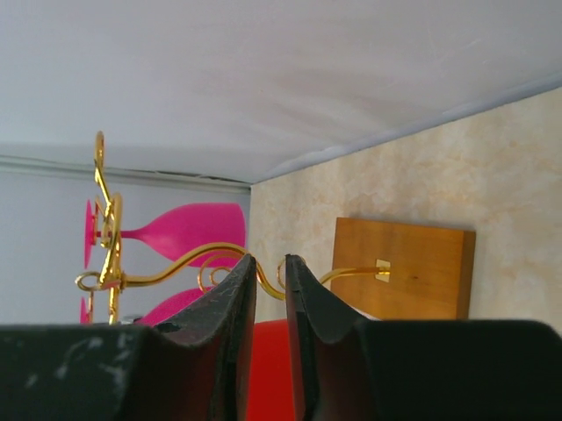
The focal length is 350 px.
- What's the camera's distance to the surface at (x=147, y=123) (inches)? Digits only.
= 19.6
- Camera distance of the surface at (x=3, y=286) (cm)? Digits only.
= 72.0
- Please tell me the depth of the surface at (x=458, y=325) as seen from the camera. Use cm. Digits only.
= 3.5
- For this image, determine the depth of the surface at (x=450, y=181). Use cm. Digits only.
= 37.0
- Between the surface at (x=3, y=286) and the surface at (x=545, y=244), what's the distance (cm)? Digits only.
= 92.6
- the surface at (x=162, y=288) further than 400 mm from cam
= Yes.
